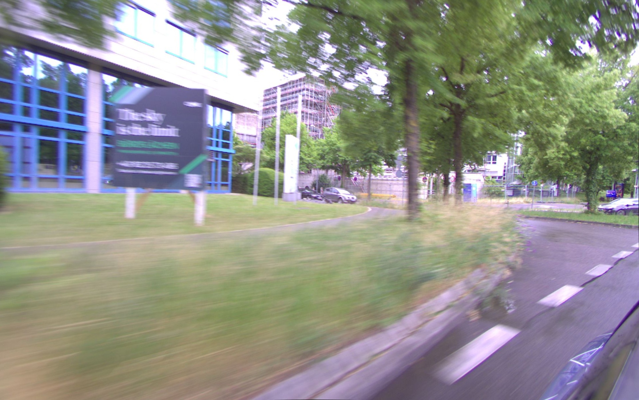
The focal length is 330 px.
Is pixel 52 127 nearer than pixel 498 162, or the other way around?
pixel 52 127

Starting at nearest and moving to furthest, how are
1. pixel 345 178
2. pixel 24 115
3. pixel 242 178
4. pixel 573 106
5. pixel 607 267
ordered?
pixel 607 267 < pixel 573 106 < pixel 24 115 < pixel 242 178 < pixel 345 178

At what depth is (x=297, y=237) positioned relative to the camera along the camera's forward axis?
225 inches

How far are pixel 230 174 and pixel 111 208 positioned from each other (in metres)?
17.8

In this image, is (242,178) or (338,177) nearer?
(242,178)

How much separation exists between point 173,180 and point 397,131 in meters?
6.76

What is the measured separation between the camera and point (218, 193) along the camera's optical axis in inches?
883

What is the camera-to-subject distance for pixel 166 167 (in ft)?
33.0

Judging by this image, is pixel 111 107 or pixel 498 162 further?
pixel 498 162

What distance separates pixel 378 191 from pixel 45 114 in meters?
41.1

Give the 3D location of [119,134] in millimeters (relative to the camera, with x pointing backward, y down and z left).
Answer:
(-10172, -1825, 6009)

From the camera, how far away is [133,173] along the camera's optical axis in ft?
33.4

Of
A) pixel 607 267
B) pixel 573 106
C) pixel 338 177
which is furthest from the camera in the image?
pixel 338 177

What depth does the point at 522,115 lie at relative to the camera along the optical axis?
1545cm

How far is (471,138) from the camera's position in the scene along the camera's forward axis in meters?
13.9

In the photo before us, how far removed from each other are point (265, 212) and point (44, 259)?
10.4 m

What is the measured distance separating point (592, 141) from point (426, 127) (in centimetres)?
1168

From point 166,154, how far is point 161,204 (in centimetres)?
445

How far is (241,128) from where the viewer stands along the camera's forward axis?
235ft

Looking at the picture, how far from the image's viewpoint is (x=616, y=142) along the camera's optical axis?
18.1m

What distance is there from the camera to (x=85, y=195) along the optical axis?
46.7ft

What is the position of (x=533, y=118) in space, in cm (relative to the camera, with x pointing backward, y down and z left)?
(-1337, -303, -885)

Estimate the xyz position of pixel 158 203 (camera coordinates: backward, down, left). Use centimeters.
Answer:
(-1393, 30, 658)
